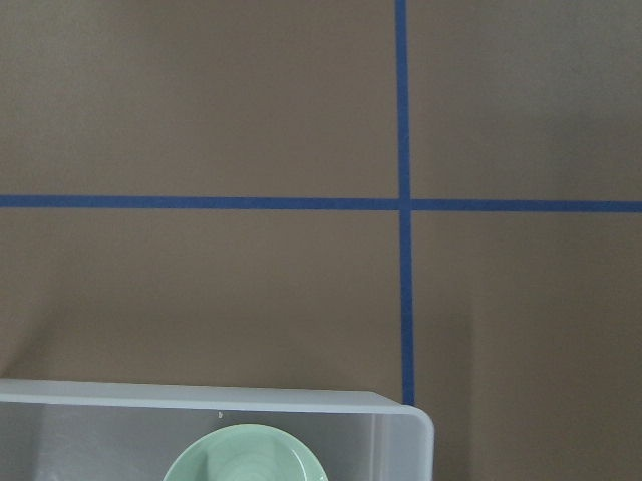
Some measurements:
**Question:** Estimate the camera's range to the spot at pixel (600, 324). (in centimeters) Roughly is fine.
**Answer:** approximately 39 cm

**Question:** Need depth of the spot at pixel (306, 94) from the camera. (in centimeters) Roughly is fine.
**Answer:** approximately 40 cm

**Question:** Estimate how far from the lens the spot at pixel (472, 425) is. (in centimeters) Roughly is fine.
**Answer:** approximately 38 cm

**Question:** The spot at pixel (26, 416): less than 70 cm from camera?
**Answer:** yes

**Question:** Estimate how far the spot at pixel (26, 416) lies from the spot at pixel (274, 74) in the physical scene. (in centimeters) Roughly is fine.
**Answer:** approximately 33 cm

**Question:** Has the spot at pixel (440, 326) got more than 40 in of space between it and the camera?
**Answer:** no

